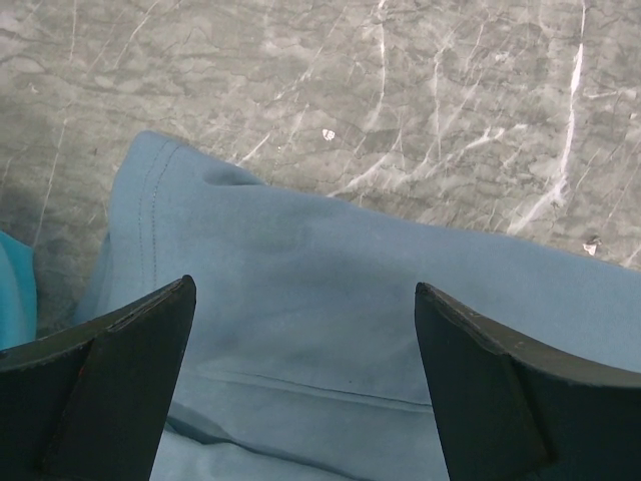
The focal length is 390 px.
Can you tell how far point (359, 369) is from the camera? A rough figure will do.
22 cm
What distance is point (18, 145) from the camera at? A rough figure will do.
21 cm
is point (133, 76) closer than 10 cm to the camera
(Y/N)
N
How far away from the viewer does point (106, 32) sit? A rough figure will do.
21 cm
